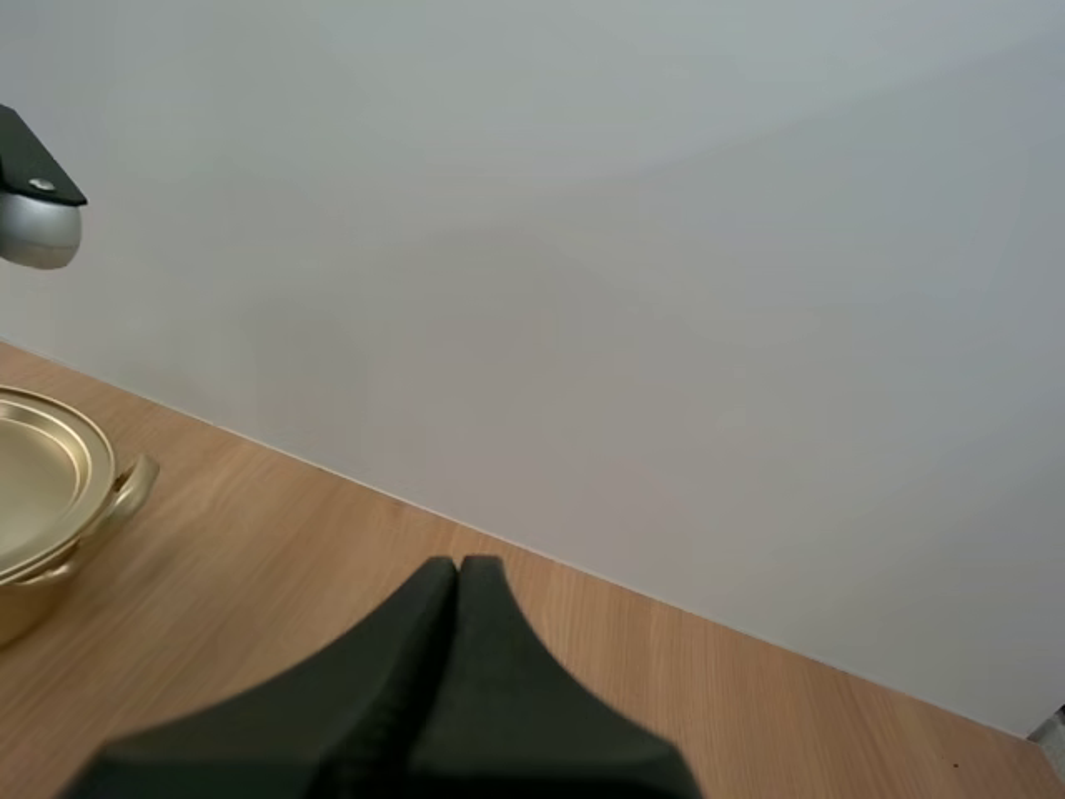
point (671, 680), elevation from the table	0.000 m
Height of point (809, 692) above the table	0.000 m
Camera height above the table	0.336 m
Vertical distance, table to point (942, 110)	0.375 m
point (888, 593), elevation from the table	0.086 m
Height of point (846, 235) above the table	0.302 m
